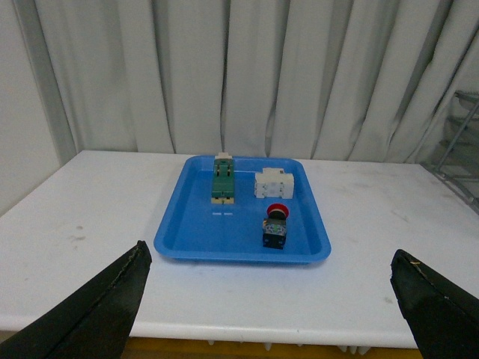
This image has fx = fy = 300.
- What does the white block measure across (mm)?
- About 76 mm.
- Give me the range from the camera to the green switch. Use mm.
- About 596 mm.
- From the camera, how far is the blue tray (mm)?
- About 500 mm.
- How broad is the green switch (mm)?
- About 42 mm.
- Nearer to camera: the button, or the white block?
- The button.
